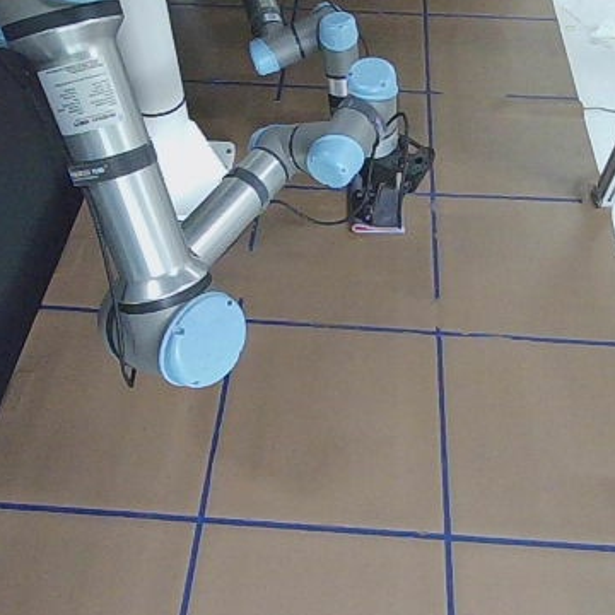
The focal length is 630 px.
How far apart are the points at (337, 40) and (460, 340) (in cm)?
65.5
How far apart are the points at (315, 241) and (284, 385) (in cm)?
36.9
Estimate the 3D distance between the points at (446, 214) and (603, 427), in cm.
58.1
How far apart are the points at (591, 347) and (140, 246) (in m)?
0.899
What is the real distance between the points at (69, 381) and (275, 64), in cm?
80.7
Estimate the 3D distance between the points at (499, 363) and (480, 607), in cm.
44.8
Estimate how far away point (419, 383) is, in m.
1.170
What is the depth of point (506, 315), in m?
1.262
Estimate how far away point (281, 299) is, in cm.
128.1
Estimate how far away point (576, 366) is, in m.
1.189
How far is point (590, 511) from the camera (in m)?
1.031
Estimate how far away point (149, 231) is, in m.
0.688
